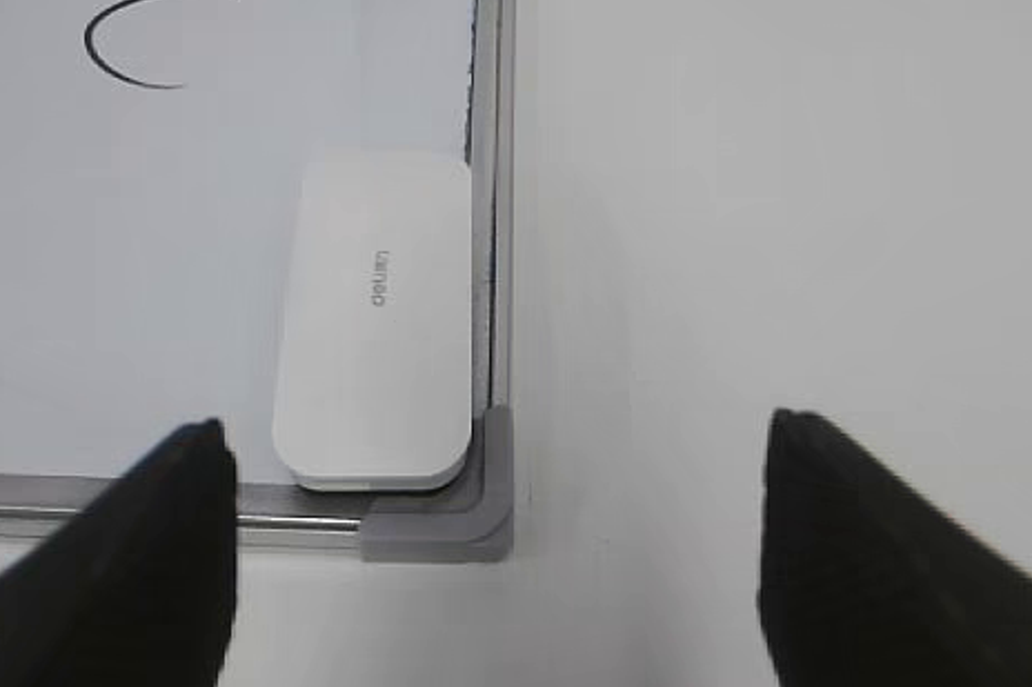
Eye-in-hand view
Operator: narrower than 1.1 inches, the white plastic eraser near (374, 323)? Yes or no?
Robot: no
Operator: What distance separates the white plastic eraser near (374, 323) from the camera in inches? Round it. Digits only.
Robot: 15
